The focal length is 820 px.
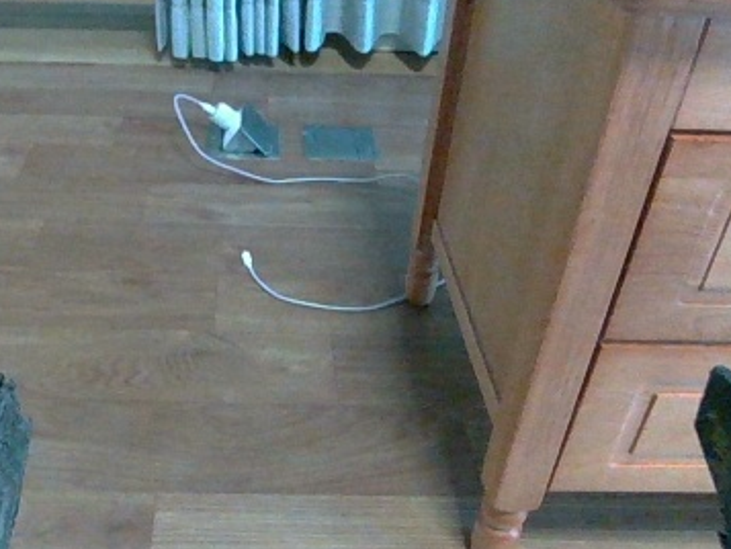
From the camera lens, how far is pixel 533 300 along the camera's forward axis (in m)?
0.557

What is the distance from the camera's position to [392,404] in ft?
2.864

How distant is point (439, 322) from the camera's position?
99.0 cm

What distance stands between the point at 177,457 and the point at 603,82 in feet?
1.745

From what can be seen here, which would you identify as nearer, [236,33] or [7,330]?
[7,330]

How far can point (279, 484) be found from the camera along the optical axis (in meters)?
0.769

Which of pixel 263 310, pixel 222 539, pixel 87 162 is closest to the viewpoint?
pixel 222 539

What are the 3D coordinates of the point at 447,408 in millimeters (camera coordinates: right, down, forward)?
(83, 140, 875)

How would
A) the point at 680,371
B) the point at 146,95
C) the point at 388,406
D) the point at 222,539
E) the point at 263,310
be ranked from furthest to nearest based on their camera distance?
the point at 146,95
the point at 263,310
the point at 388,406
the point at 222,539
the point at 680,371

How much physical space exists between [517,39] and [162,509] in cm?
49.8

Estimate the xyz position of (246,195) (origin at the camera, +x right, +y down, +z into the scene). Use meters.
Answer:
(-0.175, -0.116, 1.188)

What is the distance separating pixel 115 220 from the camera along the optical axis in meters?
1.104

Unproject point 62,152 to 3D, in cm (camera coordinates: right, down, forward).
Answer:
(-47.9, -19.2, 124.2)

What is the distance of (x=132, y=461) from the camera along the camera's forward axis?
0.769 m

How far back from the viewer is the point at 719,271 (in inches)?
20.73

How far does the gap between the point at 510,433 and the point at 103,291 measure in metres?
0.563

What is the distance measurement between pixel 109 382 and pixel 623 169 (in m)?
0.592

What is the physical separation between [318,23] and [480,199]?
0.987 m

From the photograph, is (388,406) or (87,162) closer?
(388,406)

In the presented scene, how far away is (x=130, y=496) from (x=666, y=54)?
575 millimetres

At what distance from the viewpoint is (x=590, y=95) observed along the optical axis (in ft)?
1.537

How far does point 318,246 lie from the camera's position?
110.0 cm

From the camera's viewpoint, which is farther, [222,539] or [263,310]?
[263,310]
